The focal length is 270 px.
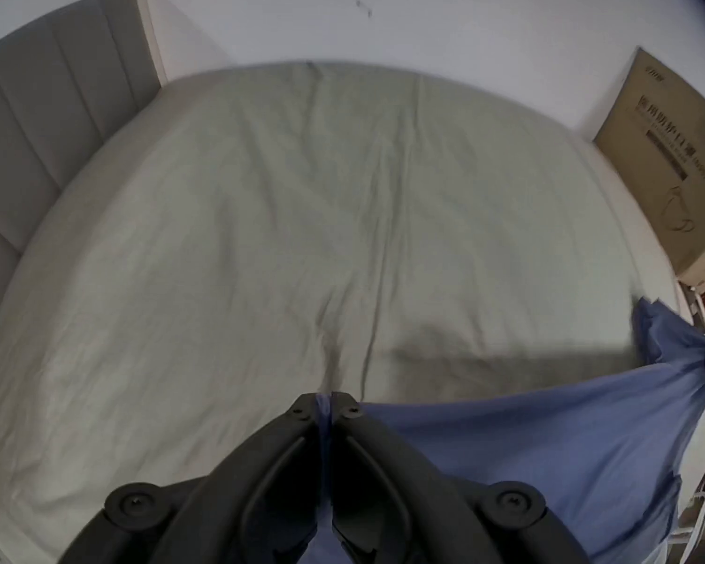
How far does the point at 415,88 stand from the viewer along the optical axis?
1.701 ft

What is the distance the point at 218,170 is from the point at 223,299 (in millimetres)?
193

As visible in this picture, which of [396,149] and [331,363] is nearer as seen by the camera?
[331,363]

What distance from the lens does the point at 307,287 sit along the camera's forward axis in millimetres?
235

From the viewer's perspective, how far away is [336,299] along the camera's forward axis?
233 mm

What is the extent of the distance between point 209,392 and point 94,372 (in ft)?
0.43

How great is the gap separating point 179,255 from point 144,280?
0.05m

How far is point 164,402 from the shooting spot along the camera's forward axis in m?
0.17

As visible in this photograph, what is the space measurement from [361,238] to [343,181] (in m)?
0.09

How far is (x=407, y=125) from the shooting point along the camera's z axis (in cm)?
40.4

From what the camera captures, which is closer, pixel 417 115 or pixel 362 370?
pixel 362 370

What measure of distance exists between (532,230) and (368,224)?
0.24 m

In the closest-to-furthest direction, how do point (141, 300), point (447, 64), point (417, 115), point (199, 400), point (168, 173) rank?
point (199, 400) → point (141, 300) → point (168, 173) → point (417, 115) → point (447, 64)

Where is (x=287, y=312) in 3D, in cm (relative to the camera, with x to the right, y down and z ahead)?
(-5.5, 2.6, 22.1)

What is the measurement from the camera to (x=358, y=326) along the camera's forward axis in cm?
22.3

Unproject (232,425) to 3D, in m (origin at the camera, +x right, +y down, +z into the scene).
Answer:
(-0.089, 0.110, 0.170)

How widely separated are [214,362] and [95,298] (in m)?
0.17

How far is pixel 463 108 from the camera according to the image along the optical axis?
0.50 meters

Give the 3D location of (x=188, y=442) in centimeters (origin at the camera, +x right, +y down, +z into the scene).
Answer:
(-12.4, 12.6, 15.6)

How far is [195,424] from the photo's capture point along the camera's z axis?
0.540ft

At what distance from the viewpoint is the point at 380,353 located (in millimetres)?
214

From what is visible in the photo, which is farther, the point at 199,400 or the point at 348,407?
the point at 199,400

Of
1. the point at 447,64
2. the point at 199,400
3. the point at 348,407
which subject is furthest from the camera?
the point at 447,64
